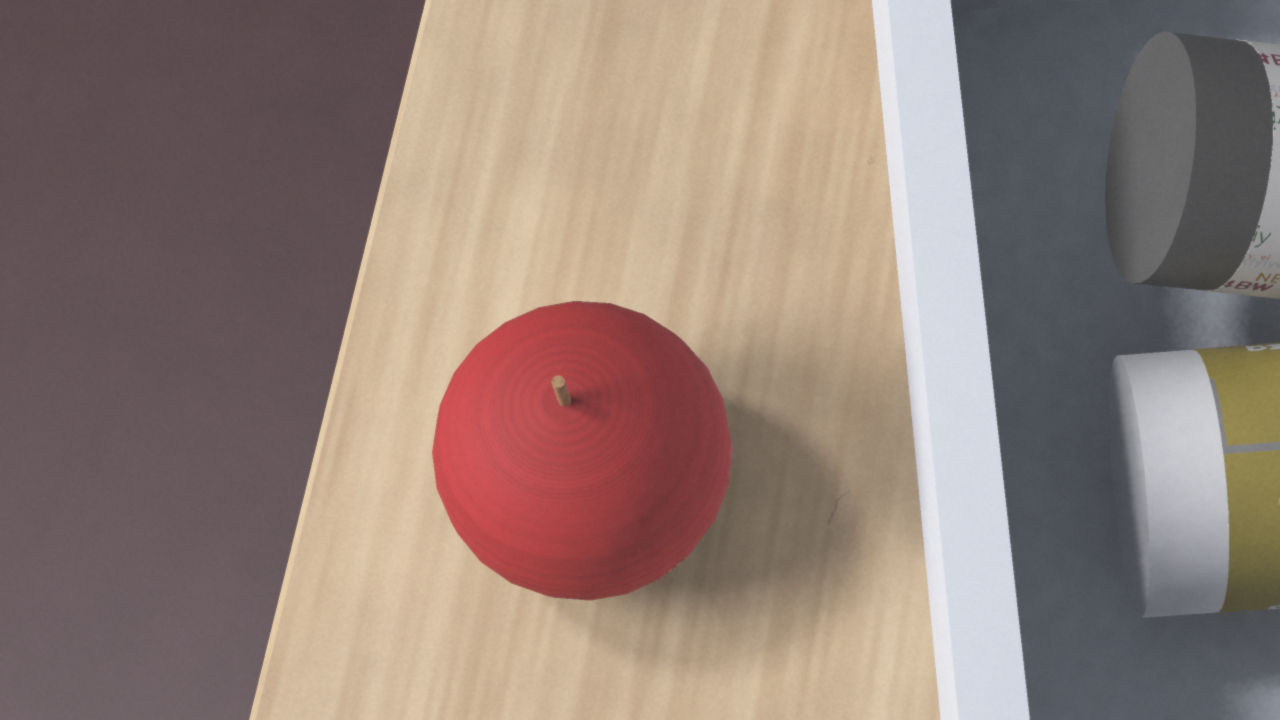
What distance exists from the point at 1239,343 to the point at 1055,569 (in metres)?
0.066

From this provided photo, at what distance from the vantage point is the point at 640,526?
46.3 cm

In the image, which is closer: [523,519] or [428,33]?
[523,519]

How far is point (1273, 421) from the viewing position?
1.466ft

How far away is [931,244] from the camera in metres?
0.447

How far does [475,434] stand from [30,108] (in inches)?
42.80

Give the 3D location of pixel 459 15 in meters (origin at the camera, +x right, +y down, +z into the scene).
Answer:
(-0.043, -0.083, 0.564)

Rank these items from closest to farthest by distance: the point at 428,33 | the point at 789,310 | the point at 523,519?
the point at 523,519, the point at 789,310, the point at 428,33

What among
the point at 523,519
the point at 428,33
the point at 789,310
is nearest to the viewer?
the point at 523,519

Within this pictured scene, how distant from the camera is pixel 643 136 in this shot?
1.793ft

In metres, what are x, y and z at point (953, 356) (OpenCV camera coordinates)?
(0.058, -0.001, 0.438)

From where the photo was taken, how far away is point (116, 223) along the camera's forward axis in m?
1.443

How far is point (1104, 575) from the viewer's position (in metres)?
0.493

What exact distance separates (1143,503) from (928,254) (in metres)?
0.064

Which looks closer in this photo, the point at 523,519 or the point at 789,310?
the point at 523,519

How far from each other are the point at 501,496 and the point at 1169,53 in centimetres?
15.5

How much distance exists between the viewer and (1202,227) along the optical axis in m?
0.438

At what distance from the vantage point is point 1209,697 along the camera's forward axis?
481mm

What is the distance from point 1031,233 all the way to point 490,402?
136 mm

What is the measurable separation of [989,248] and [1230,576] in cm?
10.5

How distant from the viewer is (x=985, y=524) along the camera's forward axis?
42.5cm

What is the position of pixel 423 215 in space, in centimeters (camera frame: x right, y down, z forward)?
(-5.0, -3.4, 54.4)

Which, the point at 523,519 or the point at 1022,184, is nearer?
the point at 523,519
